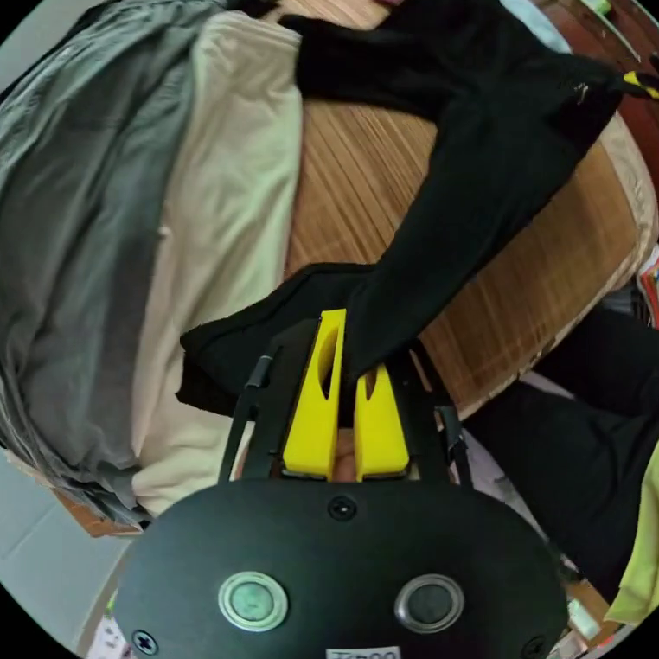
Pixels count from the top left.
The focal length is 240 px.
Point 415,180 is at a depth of 35.4 cm.
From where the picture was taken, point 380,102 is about 33.5 cm away.
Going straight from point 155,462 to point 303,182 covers 56.2 cm.
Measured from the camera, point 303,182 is 34.7 cm away.
